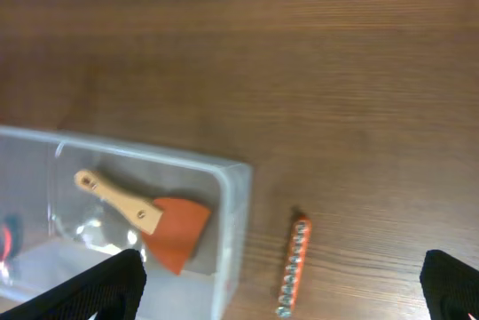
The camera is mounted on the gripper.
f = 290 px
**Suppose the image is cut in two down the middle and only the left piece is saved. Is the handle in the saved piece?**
yes

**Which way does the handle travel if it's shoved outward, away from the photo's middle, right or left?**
left

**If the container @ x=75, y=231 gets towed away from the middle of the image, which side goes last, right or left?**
right

